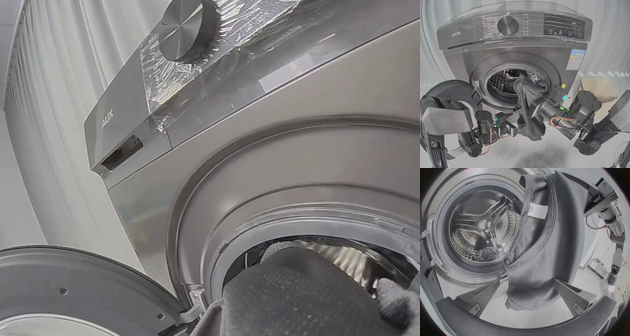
[request] Point (258,89) closer than 12 centimetres to the lens? (yes/no)
[reply] no
[request] Does point (269,201) fall at a range of less than 12 centimetres from the camera? (yes/no)
[reply] no
[request] Need depth of point (330,121) from the camera. Use cm. A rough figure will do.
[reply] 15
[request] Could you estimate how far point (402,1) is from the camera? Use cm. A rough figure will do.
[reply] 10
[request] Distance from point (194,196) to point (321,201)? Use cm. A rough figure will do.
[reply] 14
[request] What's the distance from my viewpoint to point (321,201)? Use cm. A rough figure will do.
[reply] 18
